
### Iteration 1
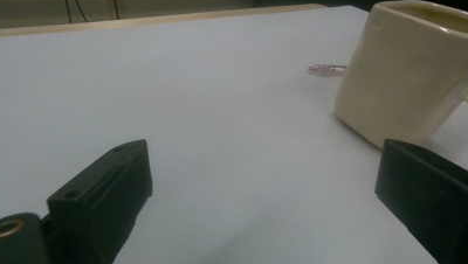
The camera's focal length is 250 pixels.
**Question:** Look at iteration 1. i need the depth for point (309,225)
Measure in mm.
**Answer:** Approx. 168 millimetres

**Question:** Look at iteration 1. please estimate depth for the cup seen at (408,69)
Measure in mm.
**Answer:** Approx. 182 millimetres


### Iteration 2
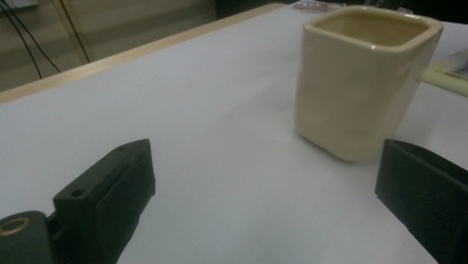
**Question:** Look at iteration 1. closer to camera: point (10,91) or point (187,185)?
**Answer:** Point (187,185)

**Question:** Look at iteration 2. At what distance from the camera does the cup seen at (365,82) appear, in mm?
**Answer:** Approx. 171 millimetres


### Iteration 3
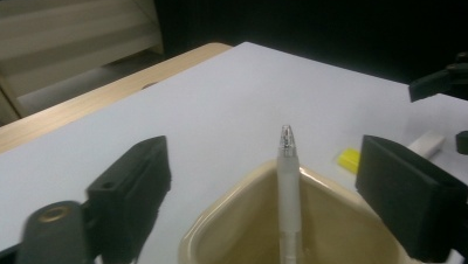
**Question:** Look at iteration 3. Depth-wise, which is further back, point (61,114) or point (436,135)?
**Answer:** Point (61,114)


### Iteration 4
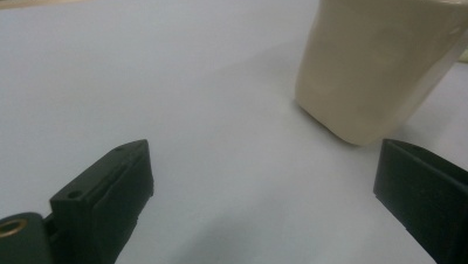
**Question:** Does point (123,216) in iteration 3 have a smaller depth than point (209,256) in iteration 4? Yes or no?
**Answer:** Yes

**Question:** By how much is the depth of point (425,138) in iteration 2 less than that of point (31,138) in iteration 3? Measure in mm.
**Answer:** 109 millimetres


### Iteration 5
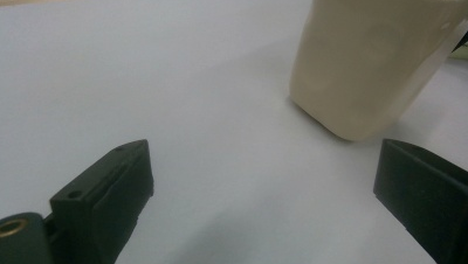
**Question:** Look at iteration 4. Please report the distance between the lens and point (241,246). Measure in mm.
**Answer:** Approx. 138 millimetres


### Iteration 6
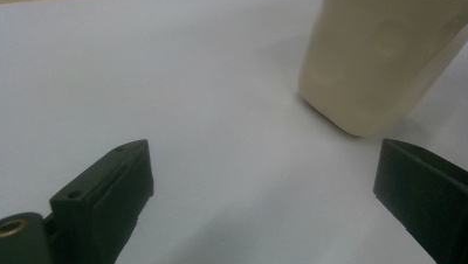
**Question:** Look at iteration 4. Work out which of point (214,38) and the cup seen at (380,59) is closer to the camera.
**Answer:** The cup seen at (380,59)

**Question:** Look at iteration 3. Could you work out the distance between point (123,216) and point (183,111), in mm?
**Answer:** Approx. 312 millimetres

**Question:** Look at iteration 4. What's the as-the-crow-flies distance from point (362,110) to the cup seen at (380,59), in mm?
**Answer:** Approx. 36 millimetres

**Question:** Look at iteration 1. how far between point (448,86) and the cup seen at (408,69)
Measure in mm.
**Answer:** Approx. 28 millimetres

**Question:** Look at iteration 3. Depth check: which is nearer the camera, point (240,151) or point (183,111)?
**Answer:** Point (240,151)

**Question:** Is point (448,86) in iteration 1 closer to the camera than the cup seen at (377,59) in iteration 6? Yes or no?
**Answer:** No

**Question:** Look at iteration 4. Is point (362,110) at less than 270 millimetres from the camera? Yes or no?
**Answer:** Yes

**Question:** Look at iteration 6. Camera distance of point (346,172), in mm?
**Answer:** Approx. 177 millimetres

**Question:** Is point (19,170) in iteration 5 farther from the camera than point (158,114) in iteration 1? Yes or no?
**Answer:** No

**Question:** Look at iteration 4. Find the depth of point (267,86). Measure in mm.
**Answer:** Approx. 243 millimetres

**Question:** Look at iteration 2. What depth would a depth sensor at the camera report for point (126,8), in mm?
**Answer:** Approx. 1443 millimetres

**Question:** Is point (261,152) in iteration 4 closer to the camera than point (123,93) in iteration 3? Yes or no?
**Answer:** Yes

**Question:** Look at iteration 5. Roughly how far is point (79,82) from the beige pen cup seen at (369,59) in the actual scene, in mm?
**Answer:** Approx. 226 millimetres

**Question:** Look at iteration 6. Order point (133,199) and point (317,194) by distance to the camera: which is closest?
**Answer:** Point (133,199)

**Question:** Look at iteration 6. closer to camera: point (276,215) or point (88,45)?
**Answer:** Point (276,215)

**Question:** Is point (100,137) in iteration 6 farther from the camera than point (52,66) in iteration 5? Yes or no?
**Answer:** No

